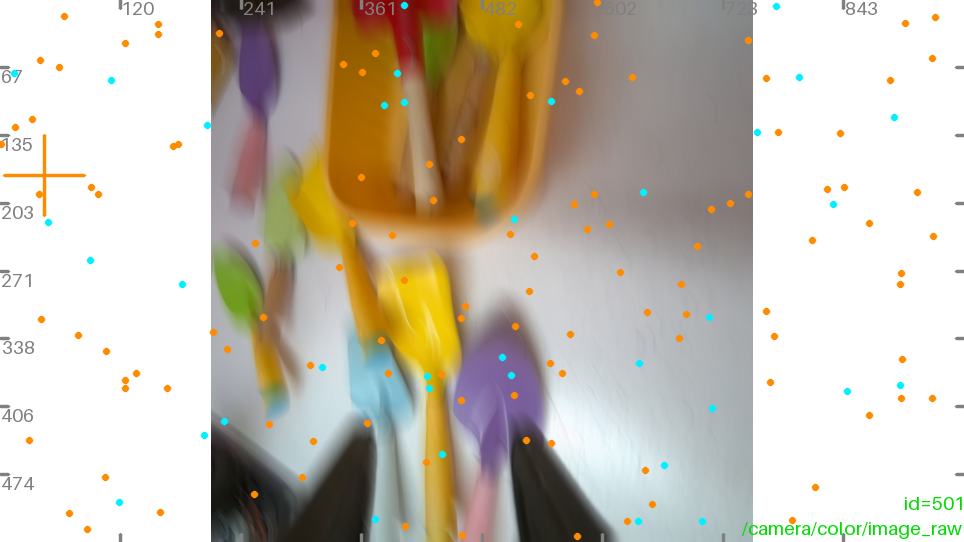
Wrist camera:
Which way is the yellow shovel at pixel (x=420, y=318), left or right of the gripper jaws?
Hmm, left.
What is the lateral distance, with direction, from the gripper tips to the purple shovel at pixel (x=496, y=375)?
It comes to 3.4 cm to the right.
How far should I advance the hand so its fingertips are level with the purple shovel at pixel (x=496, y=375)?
I'd say 11.0 cm.
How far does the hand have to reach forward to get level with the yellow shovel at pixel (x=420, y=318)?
That'd be 15.5 cm.
